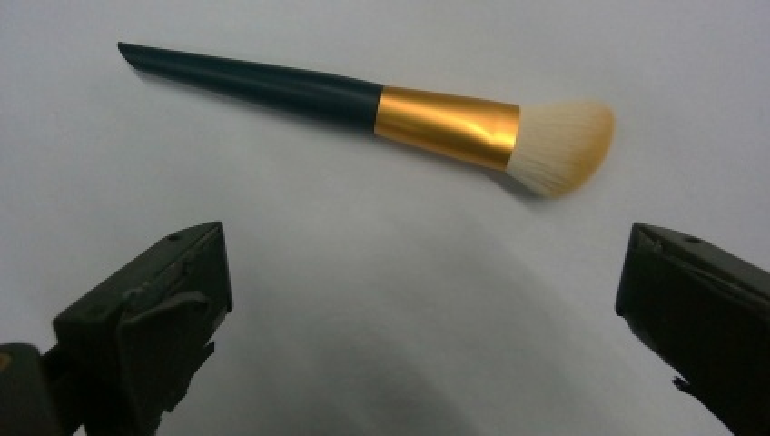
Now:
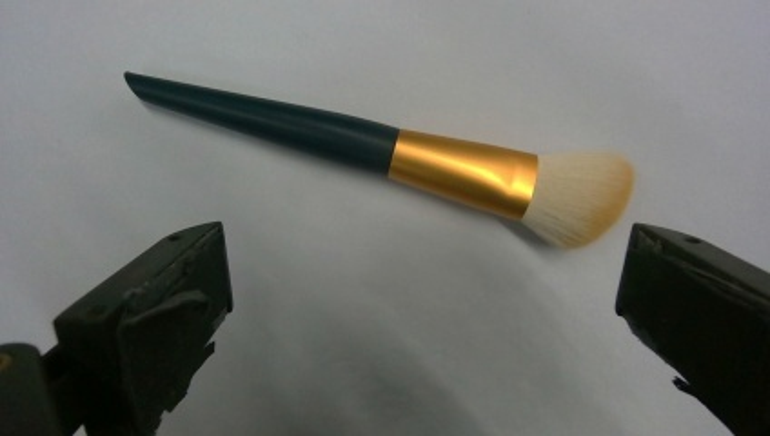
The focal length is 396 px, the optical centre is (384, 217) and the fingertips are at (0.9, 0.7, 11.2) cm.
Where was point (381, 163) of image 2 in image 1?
[367, 119]
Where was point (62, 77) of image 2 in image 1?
[59, 50]
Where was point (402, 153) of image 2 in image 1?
[387, 108]
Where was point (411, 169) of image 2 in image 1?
[396, 124]
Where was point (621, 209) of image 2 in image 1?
[604, 153]
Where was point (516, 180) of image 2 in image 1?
[499, 130]
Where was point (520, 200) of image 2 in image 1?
[503, 150]
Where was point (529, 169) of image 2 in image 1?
[511, 120]
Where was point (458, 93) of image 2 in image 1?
[442, 53]
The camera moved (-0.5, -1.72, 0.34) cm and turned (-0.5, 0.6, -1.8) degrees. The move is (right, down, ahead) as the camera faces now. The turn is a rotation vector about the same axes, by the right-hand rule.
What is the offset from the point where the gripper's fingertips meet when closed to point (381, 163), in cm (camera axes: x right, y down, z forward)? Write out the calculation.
In image 1: (367, 119)
Lens distortion: small
With the camera's turn undone = (367, 119) rotated by (0.5, -0.6, 1.8) degrees = (366, 115)
Shift in y = 115 - 163 = -48 px
Pixels from centre = 115 - 217 = -102 px
Depth = (focal length × move down - pixels from centre × move ahead) / shift = (396 × (-1.72) - (-102) × 0.34) / (-48) = (-681.12 - (-34.68)) / (-48) = -646.44 / (-48) = 13.5 cm
Right of the camera = (x - centre x) × depth / focal length = (381 - 384) × 13.5 / 396 = -0.1 cm
Down from the camera = (y - centre y) × depth / focal length = (163 - 217) × 13.5 / 396 = -1.8 cm
From the fingertips = (right, down, depth) - fingertips = (-0.1, -1.8, 13.5) - (0.9, 0.7, 11.2) = (-1.0, -2.5, 2.3) cm
Between the fingers? no
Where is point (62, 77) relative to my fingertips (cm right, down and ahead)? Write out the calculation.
In image 1: (59, 50)
Lens distortion: small
With the camera's turn undone = (59, 50) rotated by (0.5, -0.6, 1.8) degrees = (56, 34)
Shift in y = 34 - 77 = -43 px
Pixels from centre = 34 - 217 = -183 px
Depth = (focal length × move down - pixels from centre × move ahead) / shift = (396 × (-1.72) - (-183) × 0.34) / (-43) = (-681.12 - (-62.22)) / (-43) = -618.9 / (-43) = 14.4 cm
Right of the camera = (x - centre x) × depth / focal length = (62 - 384) × 14.4 / 396 = -11.7 cm
Down from the camera = (y - centre y) × depth / focal length = (77 - 217) × 14.4 / 396 = -5.1 cm
From the fingertips = (right, down, depth) - fingertips = (-11.7, -5.1, 14.4) - (0.9, 0.7, 11.2) = (-12.6, -5.8, 3.2) cm
Between the fingers? no
